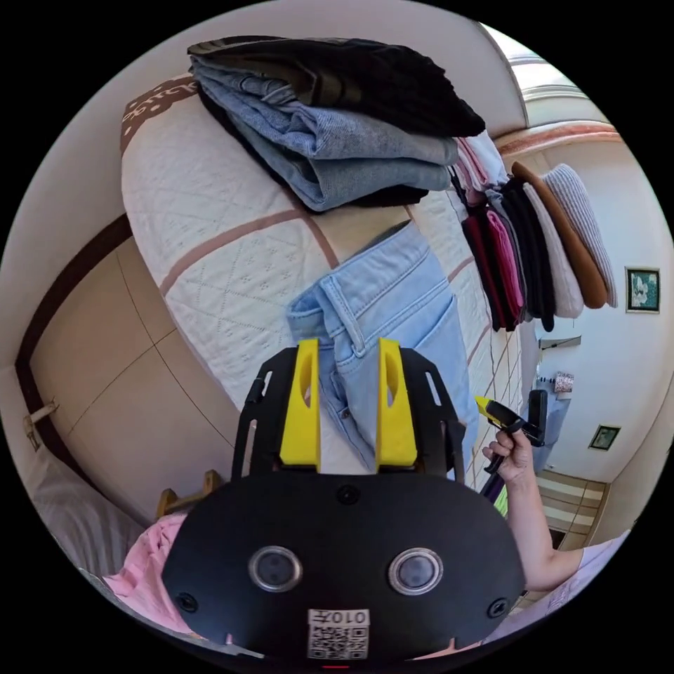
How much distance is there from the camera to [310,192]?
0.573ft

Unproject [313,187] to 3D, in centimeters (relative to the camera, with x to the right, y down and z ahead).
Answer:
(-2.9, -16.5, 17.0)

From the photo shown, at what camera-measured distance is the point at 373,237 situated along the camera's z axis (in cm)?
27.0

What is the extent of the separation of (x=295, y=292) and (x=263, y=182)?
15.1 centimetres

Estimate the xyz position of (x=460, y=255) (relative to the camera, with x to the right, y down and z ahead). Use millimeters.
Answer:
(304, -223, 418)

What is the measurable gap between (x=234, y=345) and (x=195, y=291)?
7.0 cm

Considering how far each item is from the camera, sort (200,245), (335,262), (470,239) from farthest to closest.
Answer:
(470,239) → (335,262) → (200,245)

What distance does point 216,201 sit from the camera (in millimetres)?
159

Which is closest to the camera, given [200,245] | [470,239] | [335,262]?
[200,245]

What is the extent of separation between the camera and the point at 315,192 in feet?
0.568

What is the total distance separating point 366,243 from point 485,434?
78.0 centimetres

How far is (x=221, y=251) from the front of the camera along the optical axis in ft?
0.558

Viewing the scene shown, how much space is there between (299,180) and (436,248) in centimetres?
31.3

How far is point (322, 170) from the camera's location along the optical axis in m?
0.143

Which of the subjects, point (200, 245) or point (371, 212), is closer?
point (200, 245)

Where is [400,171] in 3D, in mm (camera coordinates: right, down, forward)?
(71, -203, 174)

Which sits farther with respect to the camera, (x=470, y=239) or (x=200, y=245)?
(x=470, y=239)

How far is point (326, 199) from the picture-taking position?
171 mm

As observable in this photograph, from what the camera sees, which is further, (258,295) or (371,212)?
(371,212)

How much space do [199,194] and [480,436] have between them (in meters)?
0.912

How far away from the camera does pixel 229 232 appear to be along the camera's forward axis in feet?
0.565

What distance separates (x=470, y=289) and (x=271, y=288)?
0.490 meters

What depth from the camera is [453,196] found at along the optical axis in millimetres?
427
